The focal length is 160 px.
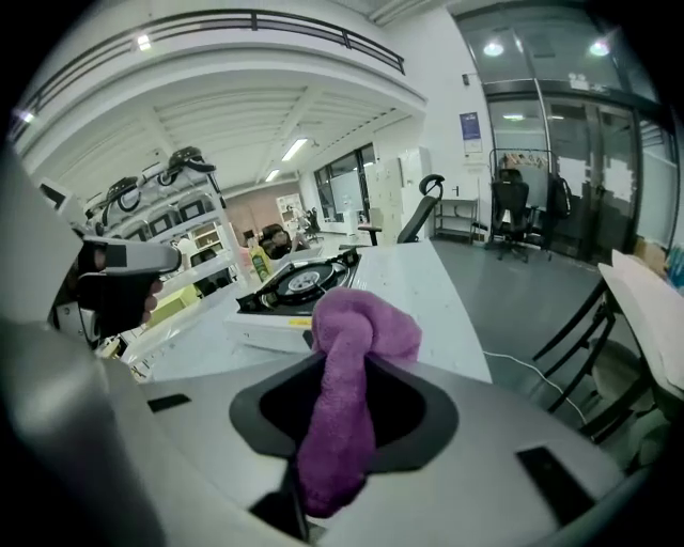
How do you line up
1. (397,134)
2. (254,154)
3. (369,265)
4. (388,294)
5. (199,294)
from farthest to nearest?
(254,154), (397,134), (199,294), (369,265), (388,294)

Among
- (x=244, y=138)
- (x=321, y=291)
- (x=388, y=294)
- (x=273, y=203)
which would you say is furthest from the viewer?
(x=273, y=203)

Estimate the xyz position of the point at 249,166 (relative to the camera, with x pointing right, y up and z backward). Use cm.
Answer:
(-269.9, 304.0, -360.2)

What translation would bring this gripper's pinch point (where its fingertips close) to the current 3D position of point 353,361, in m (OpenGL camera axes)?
(0.011, 0.005, 0.023)

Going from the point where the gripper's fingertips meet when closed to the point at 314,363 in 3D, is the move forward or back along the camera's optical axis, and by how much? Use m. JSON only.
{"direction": "back", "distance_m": 0.029}

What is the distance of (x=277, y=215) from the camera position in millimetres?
5165

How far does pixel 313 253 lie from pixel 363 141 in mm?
4107

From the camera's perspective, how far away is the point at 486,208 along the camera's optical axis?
6.506 feet

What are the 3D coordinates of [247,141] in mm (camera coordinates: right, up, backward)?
(-1940, 2622, -2330)

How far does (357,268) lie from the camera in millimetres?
324

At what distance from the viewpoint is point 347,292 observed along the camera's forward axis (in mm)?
109

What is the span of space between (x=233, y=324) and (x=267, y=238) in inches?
85.27

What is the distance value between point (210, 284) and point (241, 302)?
6.842 ft

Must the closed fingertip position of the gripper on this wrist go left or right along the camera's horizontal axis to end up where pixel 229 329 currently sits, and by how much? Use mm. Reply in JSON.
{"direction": "left", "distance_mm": 223}

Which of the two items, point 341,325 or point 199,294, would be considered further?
point 199,294

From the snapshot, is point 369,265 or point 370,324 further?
point 369,265

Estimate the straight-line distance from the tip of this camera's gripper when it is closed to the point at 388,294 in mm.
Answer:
138

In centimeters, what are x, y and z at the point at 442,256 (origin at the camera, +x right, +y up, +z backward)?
(138.2, 25.7, -210.2)

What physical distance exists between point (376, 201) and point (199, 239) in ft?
19.852

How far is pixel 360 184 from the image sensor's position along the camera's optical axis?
4.296 meters

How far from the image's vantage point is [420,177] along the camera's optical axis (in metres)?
2.389

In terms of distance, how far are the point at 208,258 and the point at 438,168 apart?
3.744 metres

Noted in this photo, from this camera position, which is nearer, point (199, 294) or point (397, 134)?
point (199, 294)

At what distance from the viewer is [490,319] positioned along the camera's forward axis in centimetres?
103.7

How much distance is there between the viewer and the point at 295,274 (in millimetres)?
374

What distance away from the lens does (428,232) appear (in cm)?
270.4

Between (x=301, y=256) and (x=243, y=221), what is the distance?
558.5 cm
